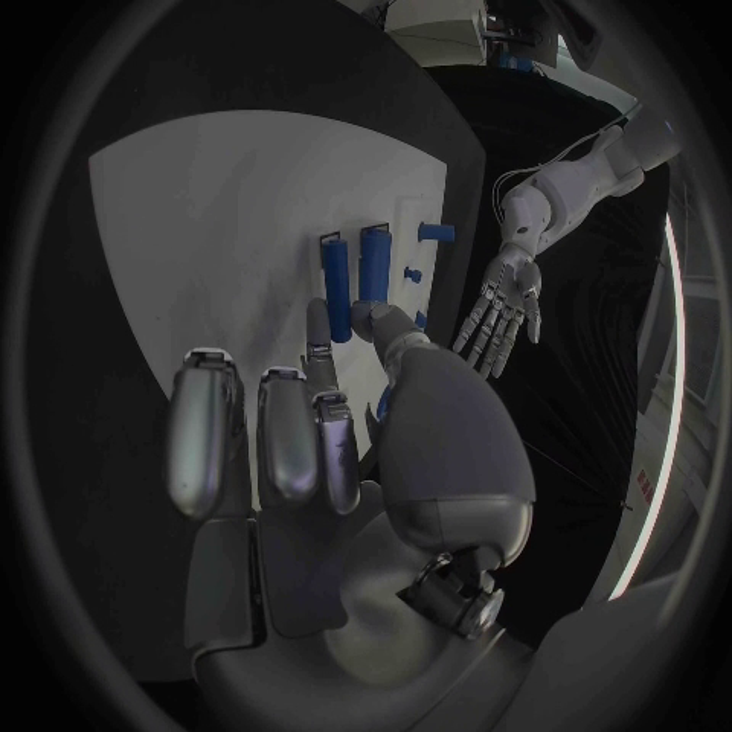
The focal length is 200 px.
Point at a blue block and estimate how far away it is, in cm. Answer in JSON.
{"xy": [377, 260], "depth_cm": 15.3}
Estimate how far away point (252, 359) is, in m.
0.125
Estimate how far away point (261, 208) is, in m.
0.095
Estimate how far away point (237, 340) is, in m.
0.111
